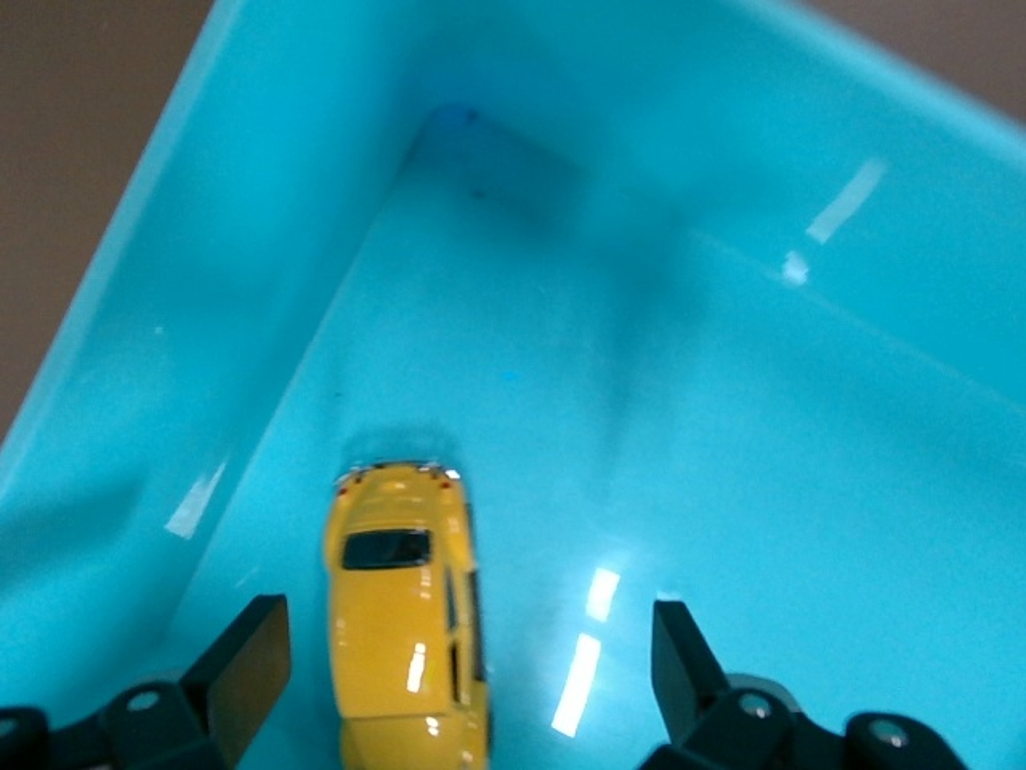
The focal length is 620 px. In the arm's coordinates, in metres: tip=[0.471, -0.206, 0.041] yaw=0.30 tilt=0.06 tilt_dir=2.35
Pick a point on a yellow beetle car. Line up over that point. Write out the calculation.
Yellow beetle car: at (404, 616)
Going straight down, the gripper lands at: (489, 548)
Error right in the picture ≈ -0.022 m
Error up in the picture ≈ -0.006 m
Picture right, in the arm's axes = (cos(yaw), sin(yaw)) = (cos(0.30), sin(0.30)) = (0.955, 0.296)
Picture up, in the arm's axes = (-sin(yaw), cos(yaw)) = (-0.296, 0.955)
Move = error right × picture right + error up × picture up = -0.022 × (0.955, 0.296) + (-0.006) × (-0.296, 0.955) = (-0.019, -0.012) m
Goal = tip + move = (0.471, -0.206) + (-0.019, -0.012) = (0.452, -0.218) m
Length of the move = √((-0.019)² + (-0.012)²) = 0.022 m
Lined up to begin with (within 0.02 m)? 0.022 ≥ 0.02, so no
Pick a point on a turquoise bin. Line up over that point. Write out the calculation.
Turquoise bin: at (670, 268)
Going straight down, the gripper lands at: (489, 548)
Error right in the picture ≈ 0.062 m
Error up in the picture ≈ 0.097 m
Picture right, in the arm's axes = (cos(yaw), sin(yaw)) = (cos(0.30), sin(0.30)) = (0.955, 0.296)
Picture up, in the arm's axes = (-sin(yaw), cos(yaw)) = (-0.296, 0.955)
Move = error right × picture right + error up × picture up = 0.062 × (0.955, 0.296) + 0.097 × (-0.296, 0.955) = (0.030, 0.111) m
Goal = tip + move = (0.471, -0.206) + (0.030, 0.111) = (0.501, -0.095) m
Length of the move = √(0.030² + 0.111²) = 0.115 m
Lined up to begin with (within 0.02 m)? 0.115 ≥ 0.02, so no
